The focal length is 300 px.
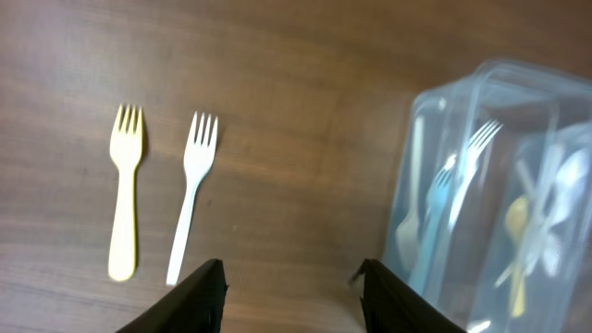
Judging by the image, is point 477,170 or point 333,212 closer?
point 333,212

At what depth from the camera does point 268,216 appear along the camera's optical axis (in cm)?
30.8

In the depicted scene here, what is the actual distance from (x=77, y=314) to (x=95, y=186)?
0.122m

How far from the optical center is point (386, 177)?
1.090 ft

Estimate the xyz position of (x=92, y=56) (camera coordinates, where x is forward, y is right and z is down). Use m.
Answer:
(0.260, -0.179, -0.097)

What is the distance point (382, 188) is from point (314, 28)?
18.3 cm

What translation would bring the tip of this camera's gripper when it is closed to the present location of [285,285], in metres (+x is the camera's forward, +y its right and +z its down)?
(0.225, -0.011, 0.092)

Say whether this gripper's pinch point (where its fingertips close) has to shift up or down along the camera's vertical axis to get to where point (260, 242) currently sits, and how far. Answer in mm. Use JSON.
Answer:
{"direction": "down", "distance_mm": 44}

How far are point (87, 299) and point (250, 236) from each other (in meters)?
0.161

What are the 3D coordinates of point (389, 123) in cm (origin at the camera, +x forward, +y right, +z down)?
(32.7, 10.1, -4.8)

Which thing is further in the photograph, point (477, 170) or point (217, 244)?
point (477, 170)

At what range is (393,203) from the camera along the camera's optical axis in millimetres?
338

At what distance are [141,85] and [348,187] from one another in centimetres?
22.4

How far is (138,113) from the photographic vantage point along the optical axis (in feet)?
0.892

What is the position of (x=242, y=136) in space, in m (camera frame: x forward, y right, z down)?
(0.294, -0.053, -0.030)

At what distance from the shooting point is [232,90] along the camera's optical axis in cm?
28.8

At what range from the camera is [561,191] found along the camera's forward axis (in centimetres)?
37.5

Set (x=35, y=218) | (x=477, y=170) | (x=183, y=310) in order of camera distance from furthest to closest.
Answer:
1. (x=477, y=170)
2. (x=35, y=218)
3. (x=183, y=310)

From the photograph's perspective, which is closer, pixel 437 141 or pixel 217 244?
pixel 217 244

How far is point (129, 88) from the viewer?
0.881ft

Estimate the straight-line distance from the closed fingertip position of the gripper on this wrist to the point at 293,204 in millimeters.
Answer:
217

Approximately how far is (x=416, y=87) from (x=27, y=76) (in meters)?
0.368

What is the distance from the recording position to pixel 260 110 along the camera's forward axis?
29.6 cm

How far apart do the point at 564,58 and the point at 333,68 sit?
11.94 inches

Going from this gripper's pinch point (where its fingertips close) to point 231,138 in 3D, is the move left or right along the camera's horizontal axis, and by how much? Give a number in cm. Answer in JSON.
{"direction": "left", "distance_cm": 6.2}

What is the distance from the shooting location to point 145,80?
0.889 ft

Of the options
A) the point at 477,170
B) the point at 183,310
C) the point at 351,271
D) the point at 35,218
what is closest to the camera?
the point at 183,310
